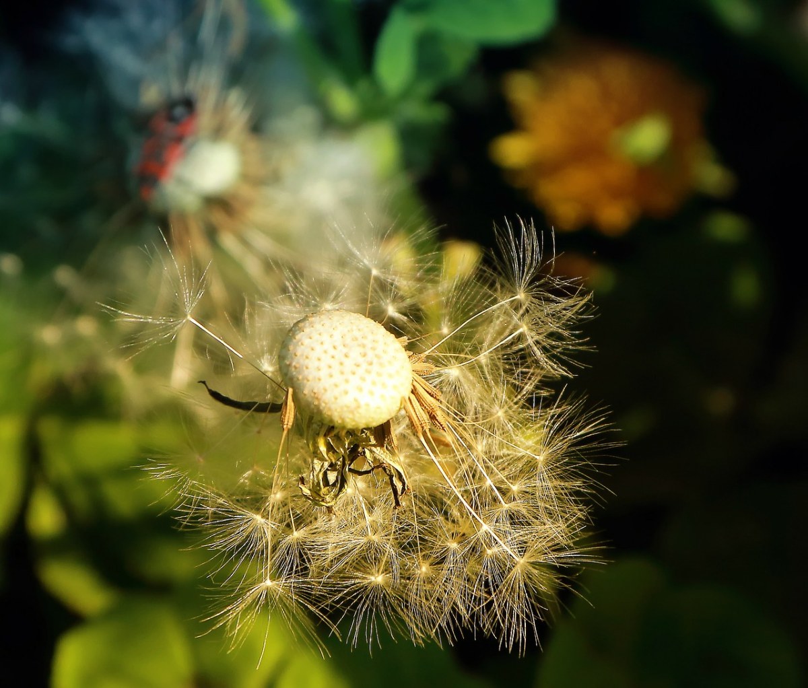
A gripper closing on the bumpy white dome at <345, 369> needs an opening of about 1.1 cm.
